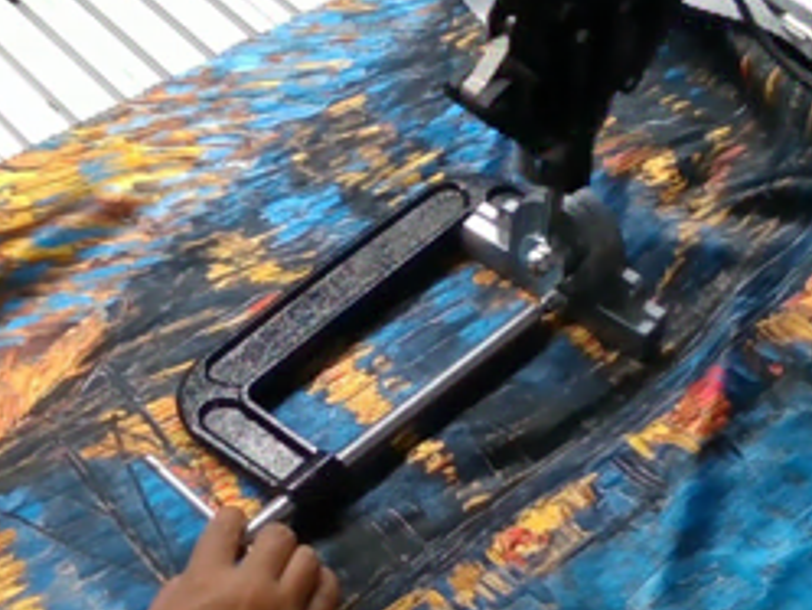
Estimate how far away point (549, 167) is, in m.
0.688
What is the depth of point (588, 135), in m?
0.685
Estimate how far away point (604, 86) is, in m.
0.668
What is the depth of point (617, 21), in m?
0.631
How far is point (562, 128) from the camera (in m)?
0.665
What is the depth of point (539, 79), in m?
0.651
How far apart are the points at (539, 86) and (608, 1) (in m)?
0.047
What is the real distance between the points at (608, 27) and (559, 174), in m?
0.078
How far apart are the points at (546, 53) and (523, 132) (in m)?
0.036
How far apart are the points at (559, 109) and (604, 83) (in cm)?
2.8
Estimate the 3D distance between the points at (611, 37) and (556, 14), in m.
0.036
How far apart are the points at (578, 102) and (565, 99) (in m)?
0.037
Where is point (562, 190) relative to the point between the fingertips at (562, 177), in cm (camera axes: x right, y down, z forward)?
-0.1, 0.9, -1.3
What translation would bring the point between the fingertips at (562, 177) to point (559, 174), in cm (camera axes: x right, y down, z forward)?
-0.3, 0.2, -1.9
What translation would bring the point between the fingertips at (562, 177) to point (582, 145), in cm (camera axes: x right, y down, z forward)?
0.7, -1.1, -1.9
